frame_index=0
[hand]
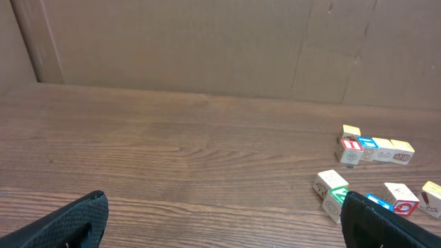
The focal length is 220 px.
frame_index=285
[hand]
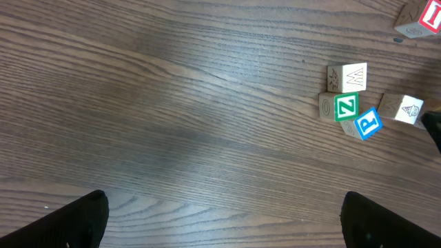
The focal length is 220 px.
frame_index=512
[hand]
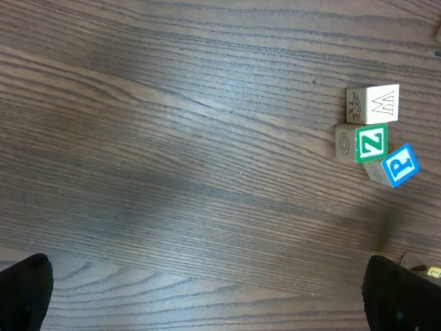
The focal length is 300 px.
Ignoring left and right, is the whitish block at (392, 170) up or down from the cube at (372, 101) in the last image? down
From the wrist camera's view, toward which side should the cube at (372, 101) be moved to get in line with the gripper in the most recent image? left
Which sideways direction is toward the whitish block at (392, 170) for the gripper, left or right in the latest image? right
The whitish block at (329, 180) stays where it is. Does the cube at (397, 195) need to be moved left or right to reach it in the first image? left
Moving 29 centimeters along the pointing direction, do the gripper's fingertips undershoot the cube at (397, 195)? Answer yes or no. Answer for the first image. no
